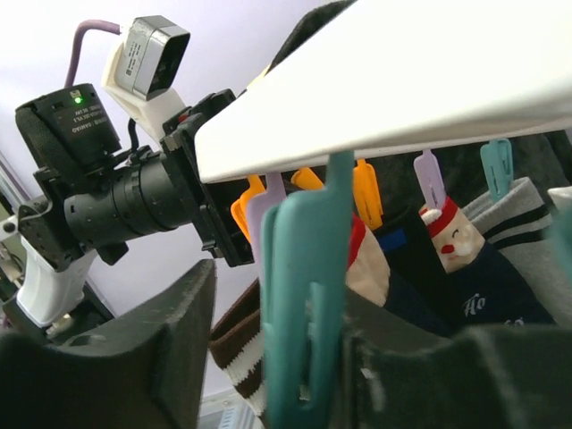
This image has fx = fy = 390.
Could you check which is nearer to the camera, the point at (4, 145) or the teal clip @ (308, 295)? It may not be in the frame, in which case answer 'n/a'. The teal clip @ (308, 295)
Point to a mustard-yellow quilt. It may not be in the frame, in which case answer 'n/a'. n/a
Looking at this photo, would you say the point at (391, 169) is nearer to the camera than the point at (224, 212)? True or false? False
